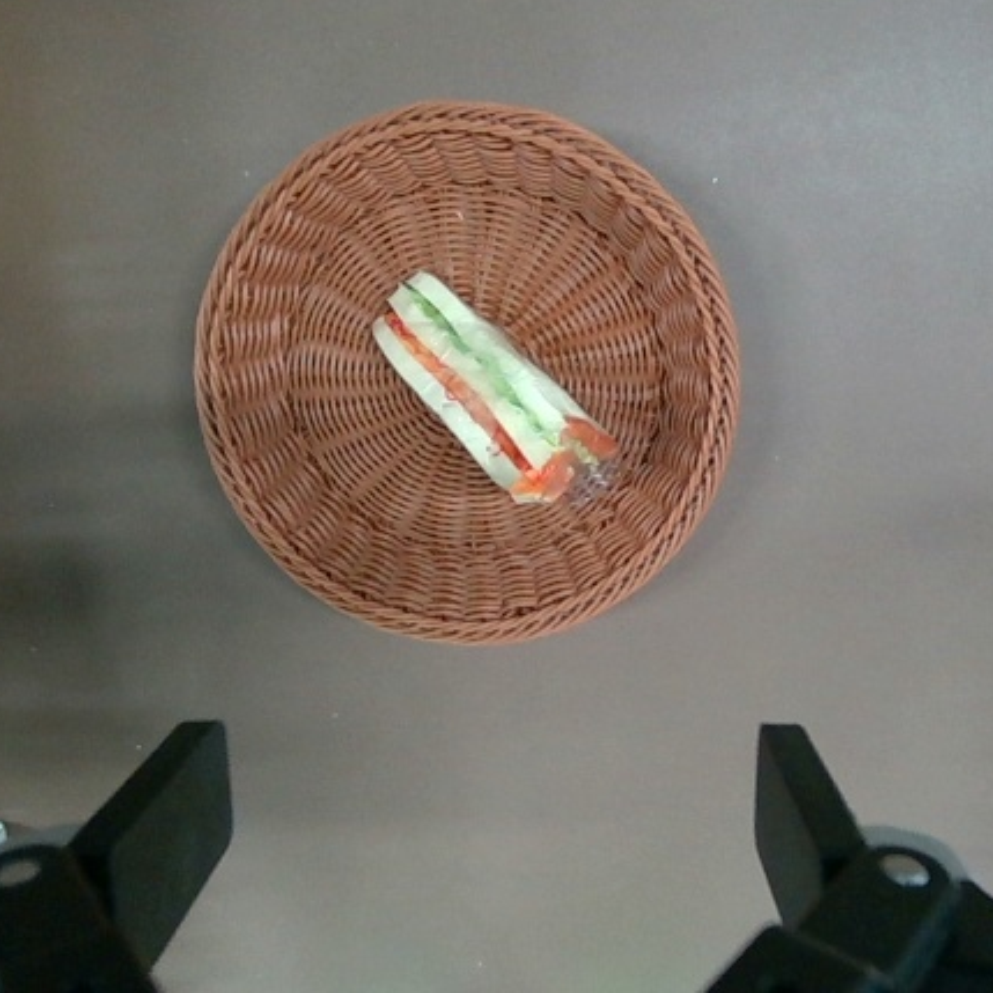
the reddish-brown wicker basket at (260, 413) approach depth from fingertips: 359 mm
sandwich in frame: yes
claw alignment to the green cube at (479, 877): not found
